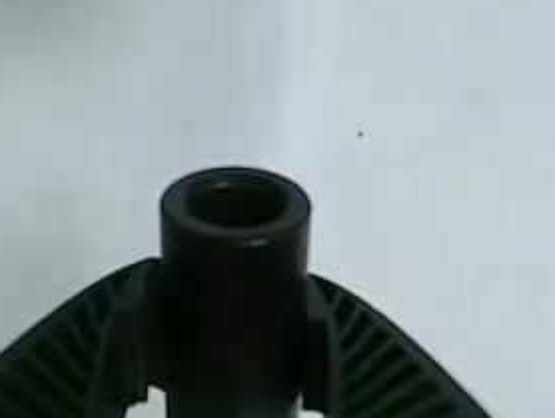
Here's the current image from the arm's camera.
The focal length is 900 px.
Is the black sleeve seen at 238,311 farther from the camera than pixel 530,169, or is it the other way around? Pixel 530,169 is the more distant one.
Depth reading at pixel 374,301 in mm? Depth: 215 mm.
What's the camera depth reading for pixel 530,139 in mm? It's about 201 mm away.
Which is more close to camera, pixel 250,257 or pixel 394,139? It looks like pixel 250,257 is nearer.
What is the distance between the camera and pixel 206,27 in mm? Depth: 188 mm.
